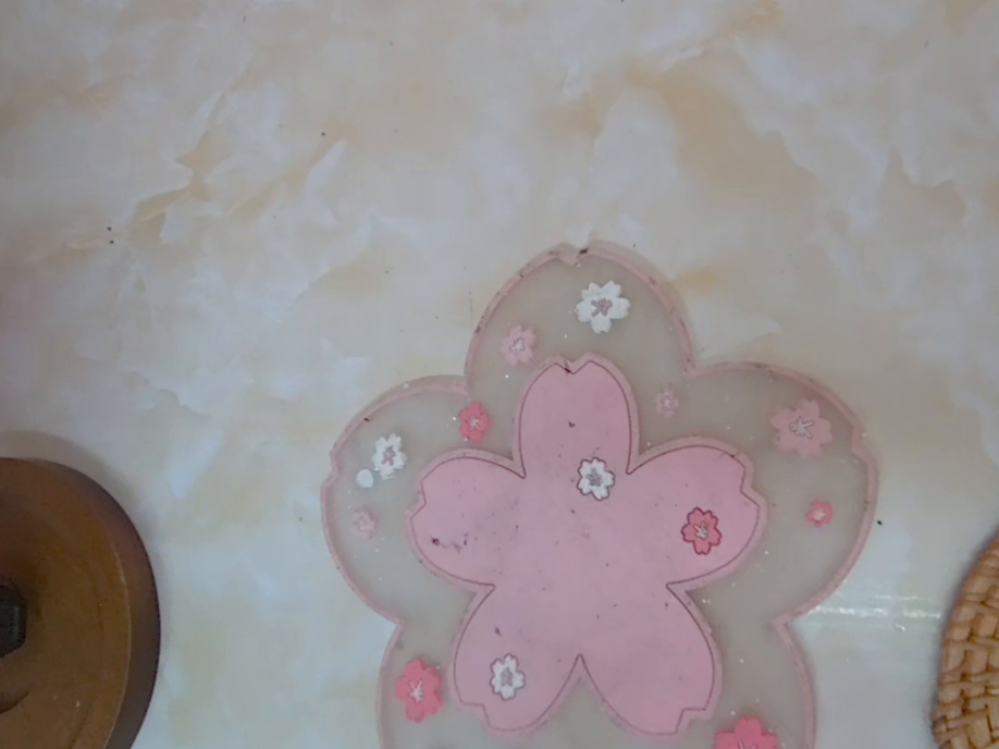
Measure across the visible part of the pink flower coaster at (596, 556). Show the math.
True size ≈ 14.2 cm
Edges: (324, 486), (806, 609)
Size in pixels = √((806 − 324)² + (609 − 486)²) = 497 px
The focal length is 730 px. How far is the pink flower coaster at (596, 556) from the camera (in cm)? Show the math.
Distance = focal length × true size ÷ size in pixels = 730 × 14.2 ÷ 497 = 20.9 cm
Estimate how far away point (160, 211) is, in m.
0.243
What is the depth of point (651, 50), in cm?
21.3
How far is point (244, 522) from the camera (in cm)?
22.5
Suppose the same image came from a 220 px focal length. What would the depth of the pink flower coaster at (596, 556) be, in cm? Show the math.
Distance = focal length × true size ÷ size in pixels = 220 × 14.2 ÷ 497 = 6.3 cm
